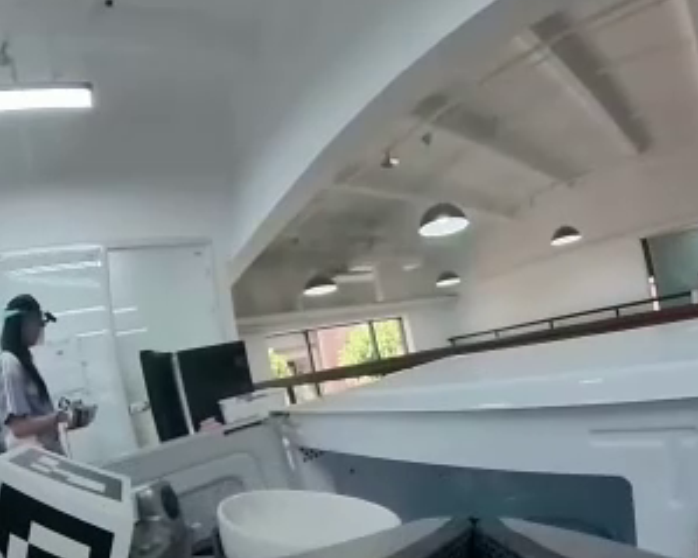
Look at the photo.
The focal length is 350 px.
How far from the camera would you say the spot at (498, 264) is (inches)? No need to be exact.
Estimated at 246 in.
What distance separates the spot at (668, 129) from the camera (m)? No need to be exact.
Around 3.93 m.
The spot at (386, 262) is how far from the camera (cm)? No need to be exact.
Its depth is about 607 cm.
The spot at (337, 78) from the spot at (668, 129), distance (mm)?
I get 5381 mm.
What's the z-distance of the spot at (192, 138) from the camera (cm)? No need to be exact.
I'd estimate 385 cm.
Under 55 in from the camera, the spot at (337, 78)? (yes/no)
No
